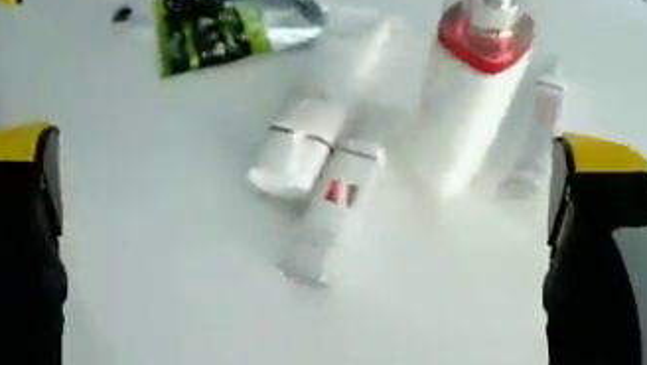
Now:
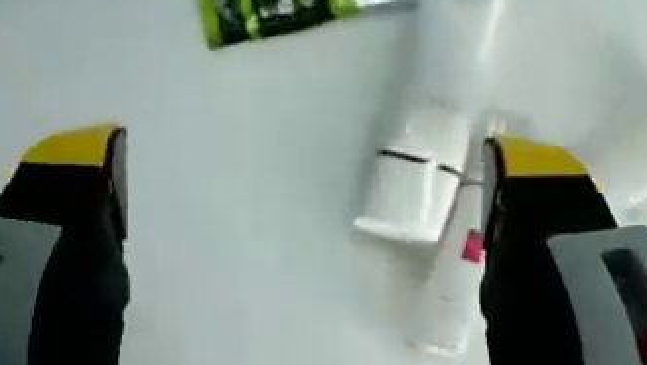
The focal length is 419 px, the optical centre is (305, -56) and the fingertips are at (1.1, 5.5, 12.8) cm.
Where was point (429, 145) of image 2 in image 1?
[303, 124]
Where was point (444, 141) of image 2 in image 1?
[318, 121]
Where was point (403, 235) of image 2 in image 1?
[279, 185]
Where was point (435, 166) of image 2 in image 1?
[303, 136]
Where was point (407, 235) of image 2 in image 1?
[281, 184]
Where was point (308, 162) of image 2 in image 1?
[224, 146]
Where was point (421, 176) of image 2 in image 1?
[290, 143]
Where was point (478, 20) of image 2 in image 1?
[359, 46]
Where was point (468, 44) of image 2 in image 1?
[347, 61]
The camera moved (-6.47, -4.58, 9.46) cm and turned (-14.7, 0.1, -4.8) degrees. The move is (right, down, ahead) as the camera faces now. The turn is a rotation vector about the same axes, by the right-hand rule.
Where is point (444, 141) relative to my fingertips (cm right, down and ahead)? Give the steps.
In image 1: (318, 121)
Lens distortion: too large to triangulate
Depth by eye ~ 17.1 cm
Right of the camera ~ 6.4 cm
Down from the camera ~ 9.1 cm
From the fingertips = (right, down, depth) - fingertips = (6.4, 9.1, 17.1) - (1.1, 5.5, 12.8) = (5.3, 3.6, 4.3) cm
Between the fingers? no
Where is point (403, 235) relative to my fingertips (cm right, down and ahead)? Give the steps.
In image 1: (279, 185)
Lens distortion: too large to triangulate
Depth by eye ~ 14.5 cm
Right of the camera ~ 4.2 cm
Down from the camera ~ 12.5 cm
From the fingertips = (right, down, depth) - fingertips = (4.2, 12.5, 14.5) - (1.1, 5.5, 12.8) = (3.1, 7.0, 1.7) cm
Between the fingers? no
